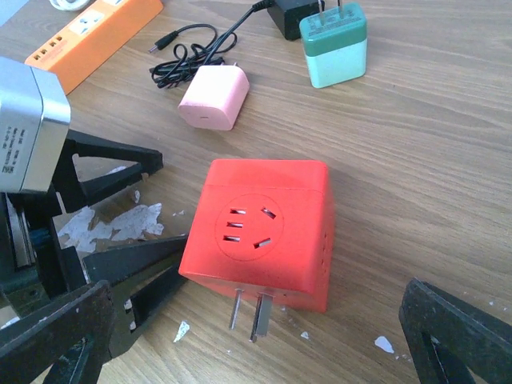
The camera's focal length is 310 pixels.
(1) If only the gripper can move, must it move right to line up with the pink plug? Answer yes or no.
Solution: No
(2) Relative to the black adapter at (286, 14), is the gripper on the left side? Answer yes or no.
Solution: Yes
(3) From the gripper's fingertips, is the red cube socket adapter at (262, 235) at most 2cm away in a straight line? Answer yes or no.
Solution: No
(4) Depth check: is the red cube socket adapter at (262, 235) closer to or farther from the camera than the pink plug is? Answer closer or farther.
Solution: closer
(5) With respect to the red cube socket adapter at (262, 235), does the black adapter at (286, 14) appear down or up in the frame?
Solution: up
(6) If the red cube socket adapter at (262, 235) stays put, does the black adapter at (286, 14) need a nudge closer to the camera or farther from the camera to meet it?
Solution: closer
